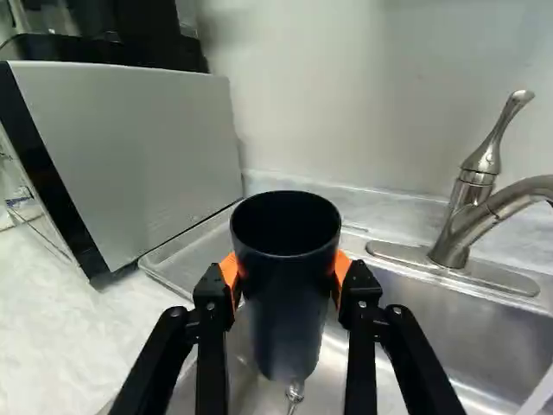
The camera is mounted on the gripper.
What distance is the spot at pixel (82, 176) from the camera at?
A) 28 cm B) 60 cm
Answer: A
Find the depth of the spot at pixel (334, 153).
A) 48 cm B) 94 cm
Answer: A
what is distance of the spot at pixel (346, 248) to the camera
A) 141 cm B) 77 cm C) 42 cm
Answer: C
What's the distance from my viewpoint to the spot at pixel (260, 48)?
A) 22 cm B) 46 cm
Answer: B
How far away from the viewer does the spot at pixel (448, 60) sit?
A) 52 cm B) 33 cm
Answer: B
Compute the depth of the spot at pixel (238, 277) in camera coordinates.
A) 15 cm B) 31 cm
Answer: A
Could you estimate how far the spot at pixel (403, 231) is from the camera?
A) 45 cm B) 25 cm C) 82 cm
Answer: A
